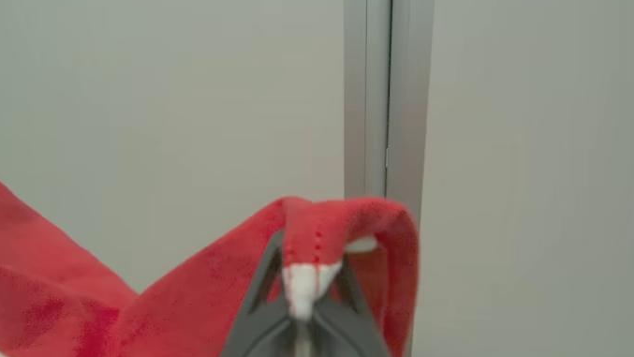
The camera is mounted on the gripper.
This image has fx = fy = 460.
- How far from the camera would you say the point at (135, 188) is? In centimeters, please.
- approx. 49.8 centimeters
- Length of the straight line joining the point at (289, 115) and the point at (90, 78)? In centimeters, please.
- approx. 22.5 centimeters
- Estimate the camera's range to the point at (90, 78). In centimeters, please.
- approx. 48.5 centimeters
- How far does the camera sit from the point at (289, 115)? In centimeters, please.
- approx. 42.8 centimeters
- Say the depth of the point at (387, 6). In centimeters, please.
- approx. 38.9 centimeters
